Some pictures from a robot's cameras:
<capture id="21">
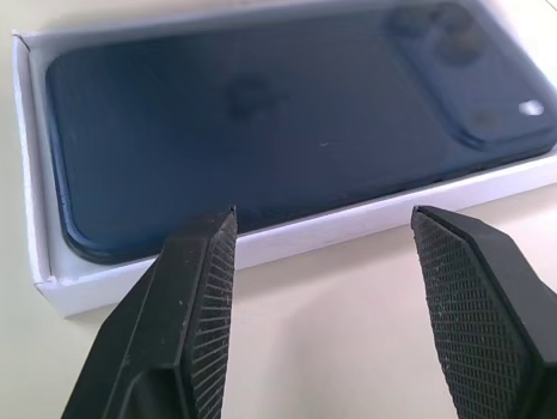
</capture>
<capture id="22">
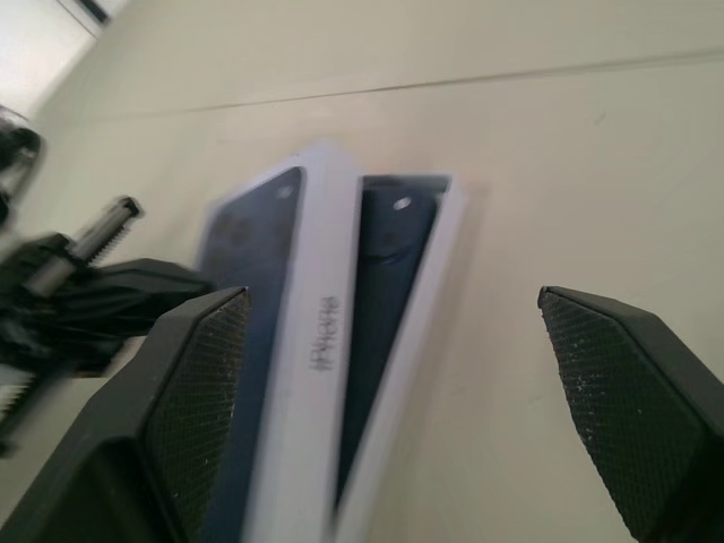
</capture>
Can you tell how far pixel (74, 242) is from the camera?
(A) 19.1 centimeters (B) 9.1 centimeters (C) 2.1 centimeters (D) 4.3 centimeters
(A)

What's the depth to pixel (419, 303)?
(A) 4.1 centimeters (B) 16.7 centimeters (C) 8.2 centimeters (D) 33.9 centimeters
(B)

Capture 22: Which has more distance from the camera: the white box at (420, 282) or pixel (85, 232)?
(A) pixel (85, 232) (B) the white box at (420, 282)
(A)

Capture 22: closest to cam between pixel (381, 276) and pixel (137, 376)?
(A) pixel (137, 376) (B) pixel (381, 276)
(A)

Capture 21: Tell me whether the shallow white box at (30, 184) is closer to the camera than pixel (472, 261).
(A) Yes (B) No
(B)

